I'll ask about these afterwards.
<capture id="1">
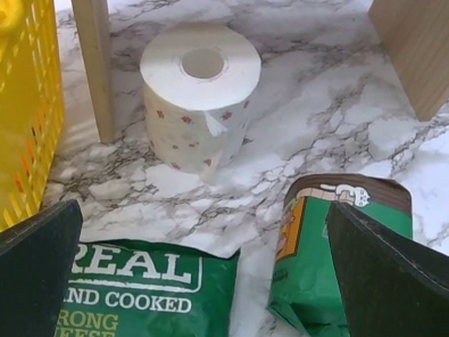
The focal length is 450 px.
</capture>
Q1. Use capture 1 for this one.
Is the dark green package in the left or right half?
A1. right

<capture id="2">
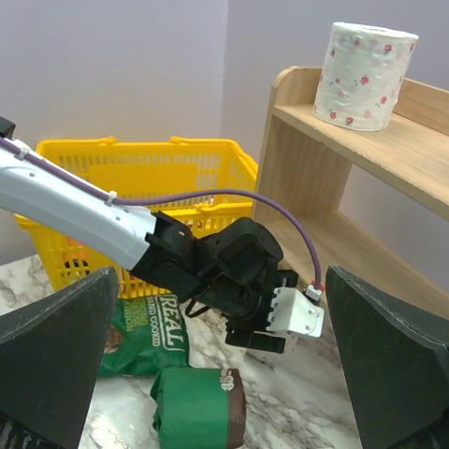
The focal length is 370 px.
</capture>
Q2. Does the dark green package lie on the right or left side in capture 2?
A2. left

